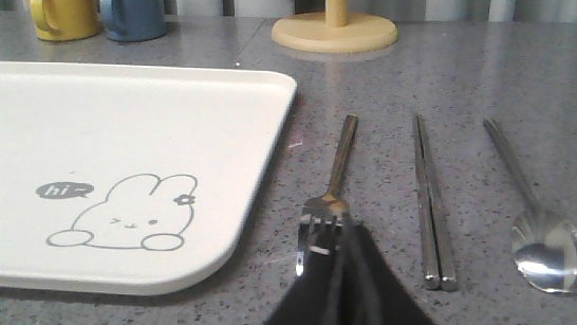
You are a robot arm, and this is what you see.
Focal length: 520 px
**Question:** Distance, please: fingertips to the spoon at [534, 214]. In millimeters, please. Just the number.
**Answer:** 190

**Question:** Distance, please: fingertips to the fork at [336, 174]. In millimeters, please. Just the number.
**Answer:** 199

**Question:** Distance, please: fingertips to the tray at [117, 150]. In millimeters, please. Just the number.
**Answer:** 269

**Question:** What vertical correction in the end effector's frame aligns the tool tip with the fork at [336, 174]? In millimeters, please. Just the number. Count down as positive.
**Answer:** 67

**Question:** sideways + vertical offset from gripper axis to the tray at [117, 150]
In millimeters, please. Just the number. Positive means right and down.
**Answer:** (-147, 64)

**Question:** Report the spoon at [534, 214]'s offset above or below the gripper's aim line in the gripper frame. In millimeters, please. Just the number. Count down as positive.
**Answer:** 69

